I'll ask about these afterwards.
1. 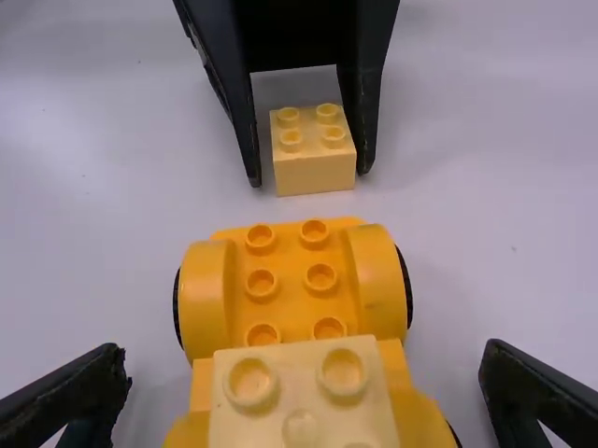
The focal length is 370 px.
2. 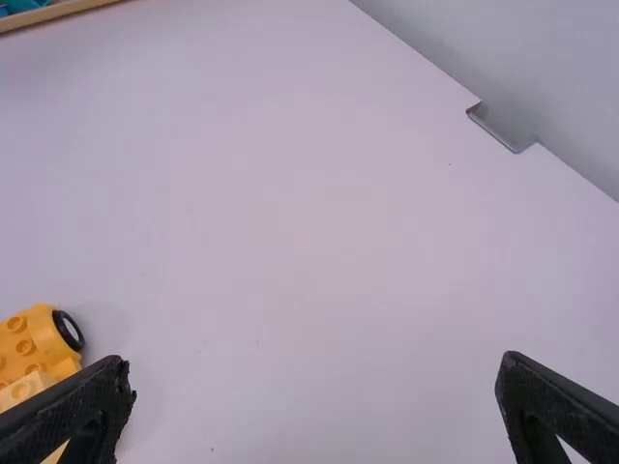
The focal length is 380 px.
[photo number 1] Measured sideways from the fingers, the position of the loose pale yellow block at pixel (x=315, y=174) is 0.5 cm to the right.
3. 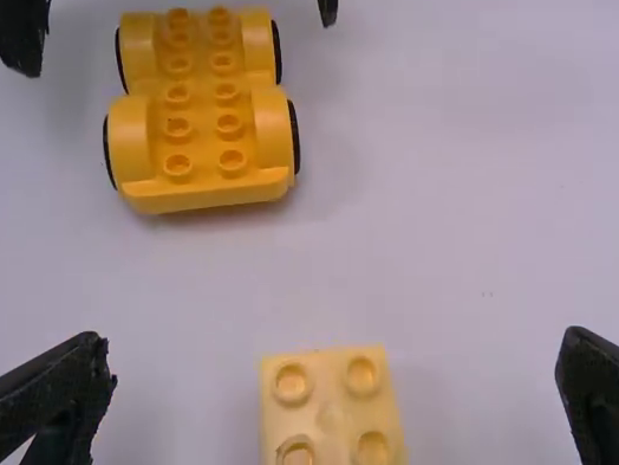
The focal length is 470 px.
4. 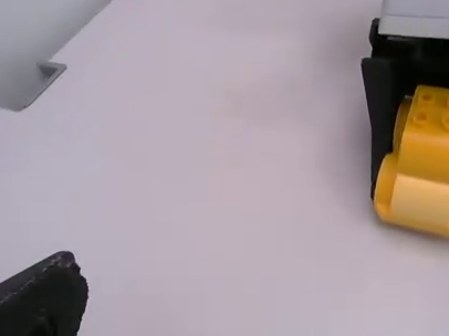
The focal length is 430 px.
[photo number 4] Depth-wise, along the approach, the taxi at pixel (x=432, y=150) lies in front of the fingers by 13.3 cm.
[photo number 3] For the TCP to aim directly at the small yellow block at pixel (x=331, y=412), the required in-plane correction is 0.0 cm to the left and 1.9 cm down.
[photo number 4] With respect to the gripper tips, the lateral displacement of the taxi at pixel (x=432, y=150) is 7.8 cm to the right.
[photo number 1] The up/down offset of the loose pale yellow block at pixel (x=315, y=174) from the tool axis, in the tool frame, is 2.8 cm up.
